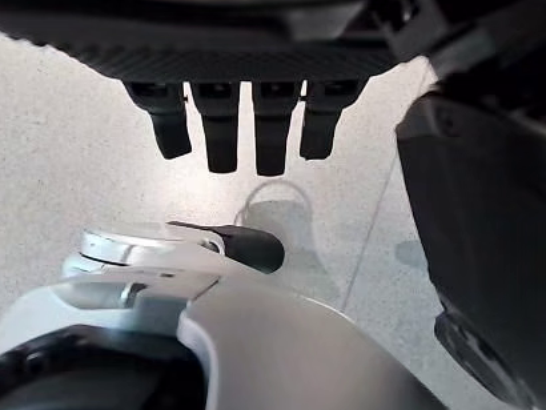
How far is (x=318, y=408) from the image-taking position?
0.247 ft

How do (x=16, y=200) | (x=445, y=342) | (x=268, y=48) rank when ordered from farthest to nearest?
(x=16, y=200) > (x=445, y=342) > (x=268, y=48)

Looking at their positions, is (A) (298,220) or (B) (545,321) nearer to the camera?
(B) (545,321)

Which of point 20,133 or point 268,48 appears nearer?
point 268,48

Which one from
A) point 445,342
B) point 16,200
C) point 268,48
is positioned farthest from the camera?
point 16,200

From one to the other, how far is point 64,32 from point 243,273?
0.357 meters

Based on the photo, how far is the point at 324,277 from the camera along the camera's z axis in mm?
588

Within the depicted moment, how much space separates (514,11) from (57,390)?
0.093 m

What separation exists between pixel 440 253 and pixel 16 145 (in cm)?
62.3

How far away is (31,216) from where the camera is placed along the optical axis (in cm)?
55.4

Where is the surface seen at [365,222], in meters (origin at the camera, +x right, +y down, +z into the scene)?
(0.134, 0.024, 0.588)

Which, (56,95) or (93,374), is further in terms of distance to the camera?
(56,95)

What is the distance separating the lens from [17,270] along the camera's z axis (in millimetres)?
553

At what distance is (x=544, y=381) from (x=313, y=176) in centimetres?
51.7

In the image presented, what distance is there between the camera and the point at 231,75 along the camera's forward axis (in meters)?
0.075

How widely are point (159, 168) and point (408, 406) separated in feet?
1.723

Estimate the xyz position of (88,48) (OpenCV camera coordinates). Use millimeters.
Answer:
(-28, -24, 60)

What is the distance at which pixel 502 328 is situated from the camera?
70 millimetres

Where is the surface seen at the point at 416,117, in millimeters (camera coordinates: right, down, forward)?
(23, -14, 68)

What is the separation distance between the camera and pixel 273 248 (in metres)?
0.554

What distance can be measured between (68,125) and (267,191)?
292 millimetres

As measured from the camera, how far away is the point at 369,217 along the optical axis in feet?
1.929

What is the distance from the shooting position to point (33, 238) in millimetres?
554
